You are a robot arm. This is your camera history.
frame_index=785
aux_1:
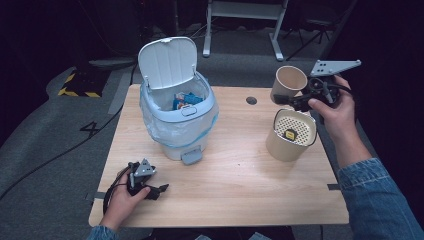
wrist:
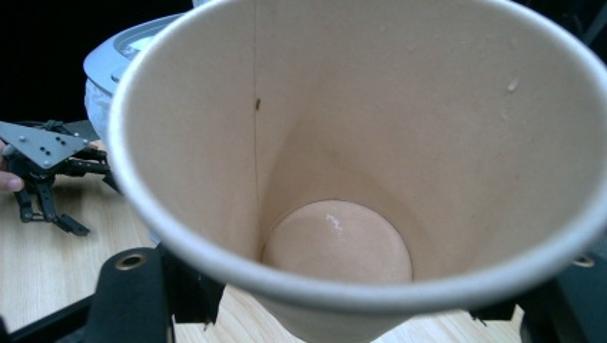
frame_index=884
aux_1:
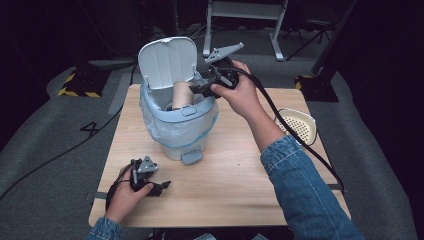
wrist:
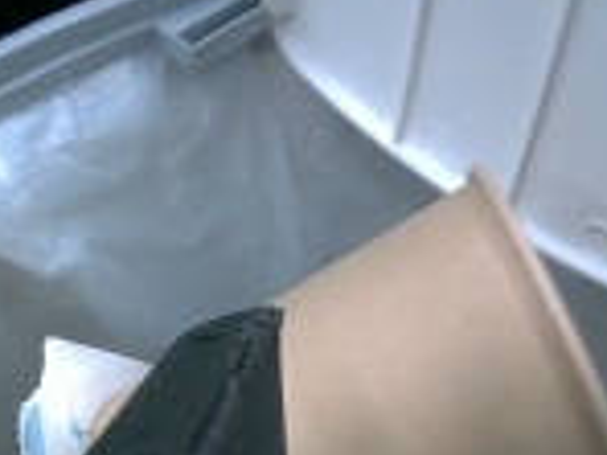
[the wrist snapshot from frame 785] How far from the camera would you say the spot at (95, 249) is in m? 0.415
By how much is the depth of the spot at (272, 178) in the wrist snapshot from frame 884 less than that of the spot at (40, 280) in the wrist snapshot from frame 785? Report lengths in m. 0.133
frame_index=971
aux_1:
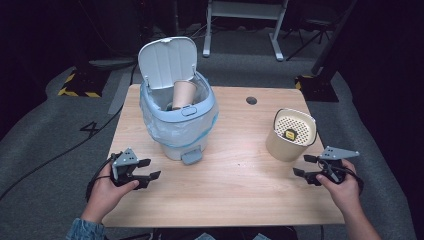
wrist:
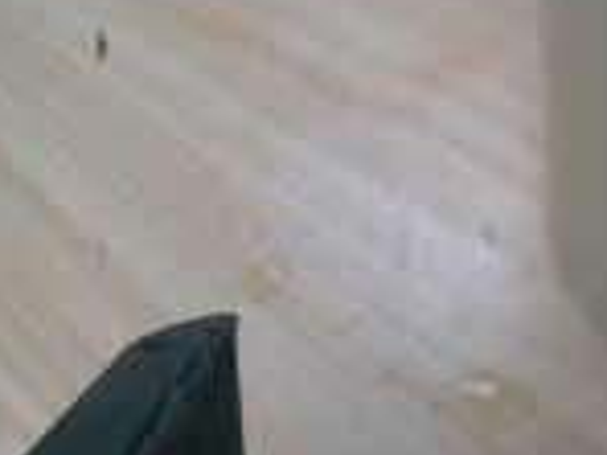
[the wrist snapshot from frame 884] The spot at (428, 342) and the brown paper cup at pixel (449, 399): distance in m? 0.009
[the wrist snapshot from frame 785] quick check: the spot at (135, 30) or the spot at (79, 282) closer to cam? spot at (135, 30)
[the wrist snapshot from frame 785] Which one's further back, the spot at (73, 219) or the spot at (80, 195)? spot at (80, 195)
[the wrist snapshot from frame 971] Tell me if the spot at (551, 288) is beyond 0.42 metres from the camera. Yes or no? No
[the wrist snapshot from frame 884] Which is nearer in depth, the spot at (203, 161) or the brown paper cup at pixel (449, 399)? brown paper cup at pixel (449, 399)
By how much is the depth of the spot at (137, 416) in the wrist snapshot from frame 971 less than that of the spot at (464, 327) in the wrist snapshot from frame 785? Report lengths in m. 0.298
